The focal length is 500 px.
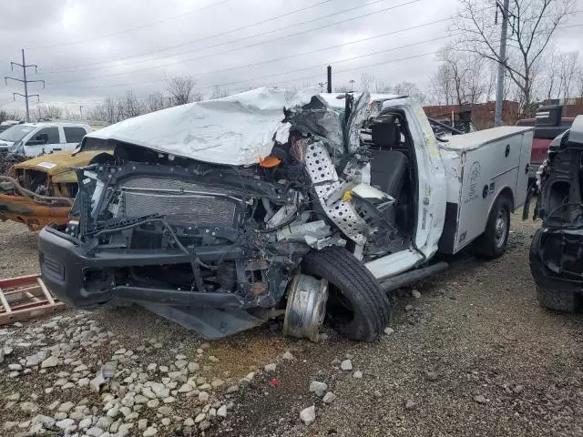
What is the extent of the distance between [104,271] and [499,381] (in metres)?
2.61

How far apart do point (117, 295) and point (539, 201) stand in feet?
11.2

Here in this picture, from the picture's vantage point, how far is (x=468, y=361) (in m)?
3.34

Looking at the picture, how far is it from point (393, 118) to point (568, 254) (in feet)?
6.10

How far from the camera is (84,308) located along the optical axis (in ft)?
10.9

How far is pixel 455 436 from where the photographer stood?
257 cm

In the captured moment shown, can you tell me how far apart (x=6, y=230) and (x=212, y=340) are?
6.07 meters

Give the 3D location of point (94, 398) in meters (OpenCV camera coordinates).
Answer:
(-1.19, 1.09, 3.00)

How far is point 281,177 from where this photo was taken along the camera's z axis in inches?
136

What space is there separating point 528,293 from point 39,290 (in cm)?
467

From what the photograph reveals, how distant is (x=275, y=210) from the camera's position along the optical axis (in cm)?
342

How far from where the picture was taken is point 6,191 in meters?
6.56

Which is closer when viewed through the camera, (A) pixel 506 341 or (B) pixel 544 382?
(B) pixel 544 382

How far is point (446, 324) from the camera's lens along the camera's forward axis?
3975 mm

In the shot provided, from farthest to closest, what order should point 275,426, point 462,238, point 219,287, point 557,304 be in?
point 462,238
point 557,304
point 219,287
point 275,426

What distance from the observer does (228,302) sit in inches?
123

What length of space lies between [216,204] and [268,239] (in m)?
0.42

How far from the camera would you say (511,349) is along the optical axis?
11.5 feet

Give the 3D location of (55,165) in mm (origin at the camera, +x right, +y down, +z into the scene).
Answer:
(-3192, -720, 6691)

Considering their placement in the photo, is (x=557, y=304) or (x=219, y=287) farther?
(x=557, y=304)

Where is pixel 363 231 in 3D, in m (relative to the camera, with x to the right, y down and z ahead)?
(0.53, 0.10, 3.63)

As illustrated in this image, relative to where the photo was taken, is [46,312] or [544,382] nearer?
[544,382]

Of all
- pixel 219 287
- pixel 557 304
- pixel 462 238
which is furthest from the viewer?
pixel 462 238
